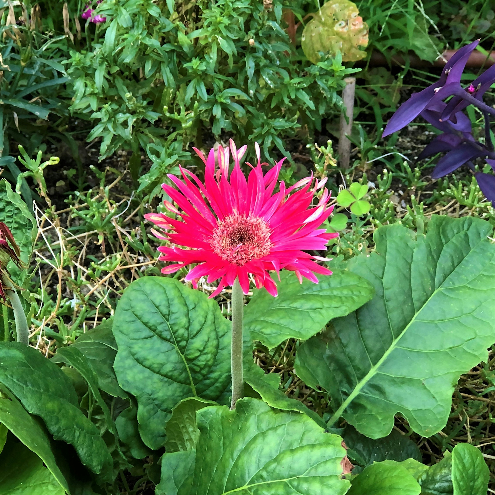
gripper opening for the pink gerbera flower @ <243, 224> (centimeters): 9.5
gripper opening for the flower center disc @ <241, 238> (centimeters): 2.9
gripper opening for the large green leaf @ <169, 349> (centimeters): 6.2
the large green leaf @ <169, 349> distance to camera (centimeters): 45.1
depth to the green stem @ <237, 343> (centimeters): 38.4
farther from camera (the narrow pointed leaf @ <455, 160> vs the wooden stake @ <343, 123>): wooden stake
